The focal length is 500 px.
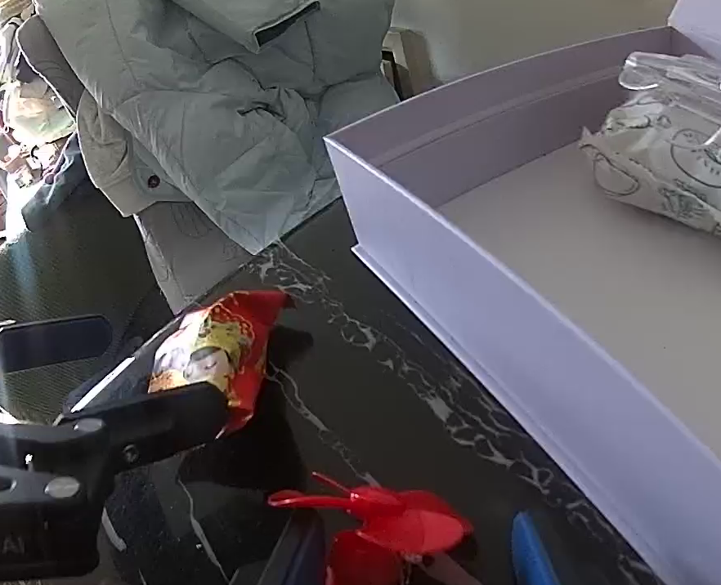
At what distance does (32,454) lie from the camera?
0.09 metres

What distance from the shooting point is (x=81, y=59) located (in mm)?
514

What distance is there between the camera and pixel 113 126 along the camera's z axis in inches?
22.96

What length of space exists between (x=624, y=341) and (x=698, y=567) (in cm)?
8.4

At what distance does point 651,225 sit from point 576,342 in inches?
4.96

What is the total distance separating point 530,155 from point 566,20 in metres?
0.41

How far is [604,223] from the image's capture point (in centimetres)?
19.4

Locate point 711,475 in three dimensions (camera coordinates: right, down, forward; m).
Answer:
(0.063, 0.031, 0.070)

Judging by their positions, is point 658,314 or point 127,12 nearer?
point 658,314

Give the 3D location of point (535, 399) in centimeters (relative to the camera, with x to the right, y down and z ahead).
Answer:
(4.8, 2.9, 13.1)

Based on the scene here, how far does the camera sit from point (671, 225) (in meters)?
0.18

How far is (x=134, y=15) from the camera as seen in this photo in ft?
1.69

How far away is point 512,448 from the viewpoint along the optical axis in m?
0.14

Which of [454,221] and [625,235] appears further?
[454,221]

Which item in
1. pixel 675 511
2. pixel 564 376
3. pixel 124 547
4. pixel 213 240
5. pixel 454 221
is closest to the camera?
pixel 675 511

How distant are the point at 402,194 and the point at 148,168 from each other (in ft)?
1.95

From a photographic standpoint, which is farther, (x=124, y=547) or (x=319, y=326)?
(x=319, y=326)

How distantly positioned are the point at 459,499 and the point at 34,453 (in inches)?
4.53

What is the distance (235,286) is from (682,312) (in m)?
0.19

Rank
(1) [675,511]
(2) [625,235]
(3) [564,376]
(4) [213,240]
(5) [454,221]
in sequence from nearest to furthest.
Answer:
1. (1) [675,511]
2. (3) [564,376]
3. (2) [625,235]
4. (5) [454,221]
5. (4) [213,240]

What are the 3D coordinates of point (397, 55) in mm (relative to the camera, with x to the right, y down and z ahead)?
(52, -408, 789)

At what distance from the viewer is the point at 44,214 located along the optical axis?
2.433ft

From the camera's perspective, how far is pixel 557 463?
0.433 ft
